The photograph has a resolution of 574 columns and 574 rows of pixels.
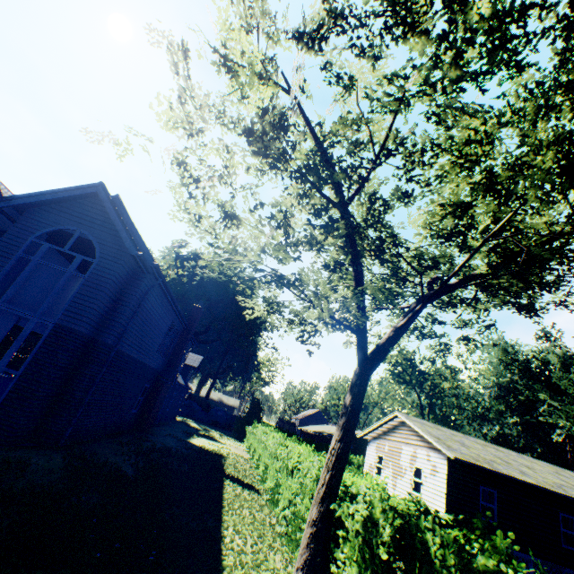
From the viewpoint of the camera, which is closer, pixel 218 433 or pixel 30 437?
pixel 30 437

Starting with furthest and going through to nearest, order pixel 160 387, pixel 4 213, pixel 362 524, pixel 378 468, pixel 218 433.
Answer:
pixel 218 433
pixel 378 468
pixel 160 387
pixel 4 213
pixel 362 524

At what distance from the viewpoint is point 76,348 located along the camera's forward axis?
973 cm

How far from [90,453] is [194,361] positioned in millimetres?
22239

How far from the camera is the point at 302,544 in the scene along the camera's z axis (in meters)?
6.20

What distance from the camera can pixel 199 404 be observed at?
44.9 meters

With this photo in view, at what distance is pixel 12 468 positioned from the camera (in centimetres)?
713

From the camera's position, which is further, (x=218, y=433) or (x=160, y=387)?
(x=218, y=433)

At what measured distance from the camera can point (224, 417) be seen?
44.5 meters

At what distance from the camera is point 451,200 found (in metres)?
8.53

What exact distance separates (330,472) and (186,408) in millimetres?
40735

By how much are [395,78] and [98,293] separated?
10.8m

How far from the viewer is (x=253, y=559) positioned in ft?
23.2

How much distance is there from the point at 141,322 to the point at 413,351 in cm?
4272

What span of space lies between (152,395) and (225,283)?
39.5 metres

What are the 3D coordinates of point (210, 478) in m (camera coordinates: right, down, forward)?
(-3.39, 8.45, 12.67)

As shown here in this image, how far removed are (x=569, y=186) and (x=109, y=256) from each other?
13.5 metres

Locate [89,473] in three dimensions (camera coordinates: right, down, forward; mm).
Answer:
(-5760, 5447, 8359)

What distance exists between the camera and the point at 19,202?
10297 mm

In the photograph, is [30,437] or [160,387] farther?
[160,387]

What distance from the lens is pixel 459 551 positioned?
11.7 feet

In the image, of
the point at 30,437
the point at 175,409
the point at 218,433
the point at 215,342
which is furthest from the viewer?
the point at 215,342

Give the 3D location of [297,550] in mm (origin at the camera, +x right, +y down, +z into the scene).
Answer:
(284, 7252, 7906)
